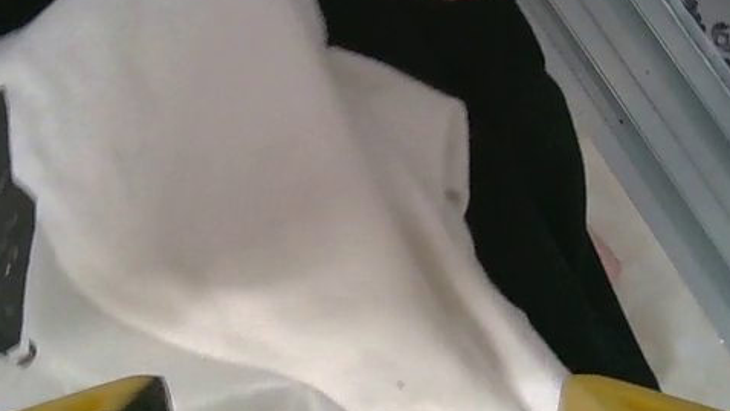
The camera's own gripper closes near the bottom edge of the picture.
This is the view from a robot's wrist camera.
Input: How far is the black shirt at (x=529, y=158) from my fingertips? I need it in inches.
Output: 3.3 inches.
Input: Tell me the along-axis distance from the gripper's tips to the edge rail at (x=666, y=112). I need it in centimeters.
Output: 14.6 centimeters from the fingertips.
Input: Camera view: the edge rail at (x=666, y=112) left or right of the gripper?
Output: The answer is right.
